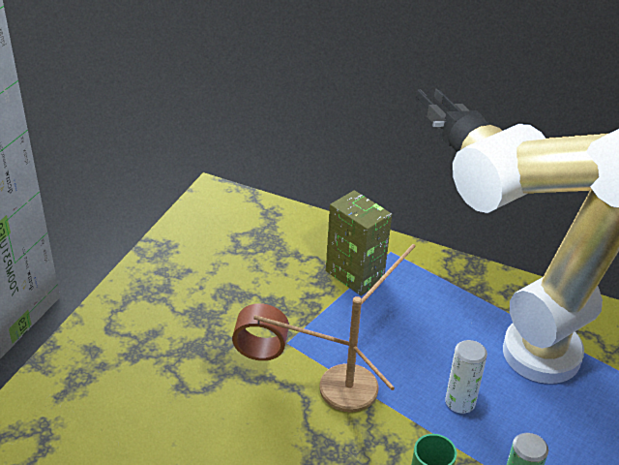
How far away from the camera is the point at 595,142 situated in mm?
1319

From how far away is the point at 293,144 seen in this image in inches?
130.35

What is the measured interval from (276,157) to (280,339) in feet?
5.769

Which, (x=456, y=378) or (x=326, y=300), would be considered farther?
(x=326, y=300)

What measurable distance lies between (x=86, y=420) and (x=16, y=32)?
9.056 ft

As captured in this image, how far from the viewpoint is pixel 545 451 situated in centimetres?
135.6

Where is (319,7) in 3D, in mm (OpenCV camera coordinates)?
(46, -1025, 4163)

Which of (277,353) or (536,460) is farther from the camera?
(277,353)

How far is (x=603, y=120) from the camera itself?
11.513 ft

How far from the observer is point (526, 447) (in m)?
1.361

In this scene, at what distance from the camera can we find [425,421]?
155.9cm

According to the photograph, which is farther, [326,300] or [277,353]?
[326,300]

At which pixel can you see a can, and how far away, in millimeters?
(465, 376), 1511 millimeters

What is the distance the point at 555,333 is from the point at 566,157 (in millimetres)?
339

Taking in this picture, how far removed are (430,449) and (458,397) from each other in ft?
0.411

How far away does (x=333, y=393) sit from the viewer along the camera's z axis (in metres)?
1.581

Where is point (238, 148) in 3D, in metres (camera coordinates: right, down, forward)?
(-0.255, -0.300, 3.280)

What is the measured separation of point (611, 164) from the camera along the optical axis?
4.292ft
